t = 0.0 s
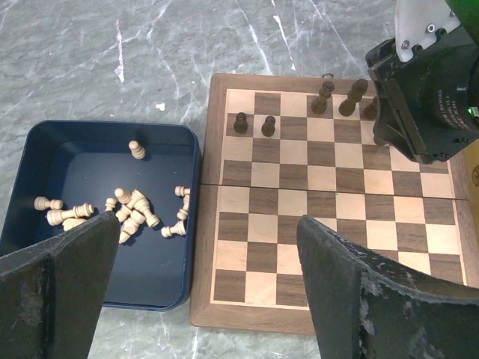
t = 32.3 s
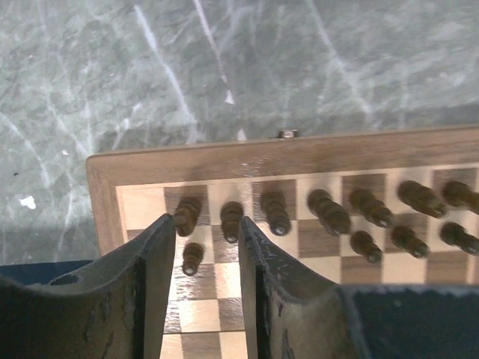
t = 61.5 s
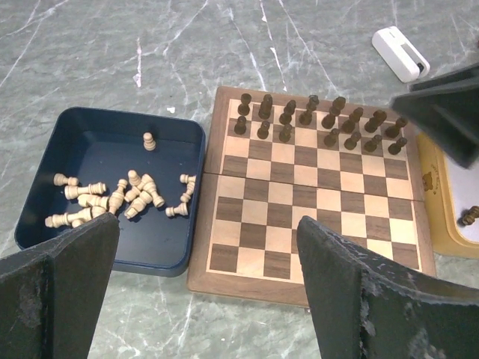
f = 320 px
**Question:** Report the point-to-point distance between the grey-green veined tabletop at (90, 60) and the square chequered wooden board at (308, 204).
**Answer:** The distance is about 39.9 centimetres.

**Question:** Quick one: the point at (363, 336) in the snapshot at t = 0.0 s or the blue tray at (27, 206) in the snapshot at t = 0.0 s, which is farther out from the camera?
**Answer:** It would be the blue tray at (27, 206) in the snapshot at t = 0.0 s.

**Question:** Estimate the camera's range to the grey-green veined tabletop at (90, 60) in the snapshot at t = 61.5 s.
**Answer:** I'd estimate 49.7 centimetres.

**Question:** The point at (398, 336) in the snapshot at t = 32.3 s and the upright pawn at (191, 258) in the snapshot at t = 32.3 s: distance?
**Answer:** About 19.6 centimetres, straight-line.

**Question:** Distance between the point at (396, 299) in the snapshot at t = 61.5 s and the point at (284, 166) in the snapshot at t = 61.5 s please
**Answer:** They're about 36.3 centimetres apart.

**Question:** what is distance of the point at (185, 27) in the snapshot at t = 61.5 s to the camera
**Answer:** I'd estimate 54.9 centimetres.

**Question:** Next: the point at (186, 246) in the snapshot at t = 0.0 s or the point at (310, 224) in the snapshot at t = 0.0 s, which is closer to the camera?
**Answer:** The point at (310, 224) in the snapshot at t = 0.0 s is the nearer one.

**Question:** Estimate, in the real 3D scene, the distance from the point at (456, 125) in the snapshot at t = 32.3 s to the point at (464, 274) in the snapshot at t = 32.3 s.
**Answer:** roughly 10.9 centimetres

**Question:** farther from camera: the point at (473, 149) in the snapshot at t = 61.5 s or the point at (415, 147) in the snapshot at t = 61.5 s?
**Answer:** The point at (415, 147) in the snapshot at t = 61.5 s, by depth.

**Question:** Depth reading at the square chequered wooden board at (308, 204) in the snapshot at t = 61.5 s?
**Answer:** It's roughly 40.8 centimetres from the lens.

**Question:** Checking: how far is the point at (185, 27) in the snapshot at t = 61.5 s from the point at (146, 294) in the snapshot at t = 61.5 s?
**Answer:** 43.4 centimetres or so.

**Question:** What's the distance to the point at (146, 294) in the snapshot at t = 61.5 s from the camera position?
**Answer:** 36.6 centimetres, roughly.

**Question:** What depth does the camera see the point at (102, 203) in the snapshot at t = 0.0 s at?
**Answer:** I'd say 36.5 centimetres.

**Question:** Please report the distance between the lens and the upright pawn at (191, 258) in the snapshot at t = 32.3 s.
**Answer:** Depth: 21.8 centimetres.

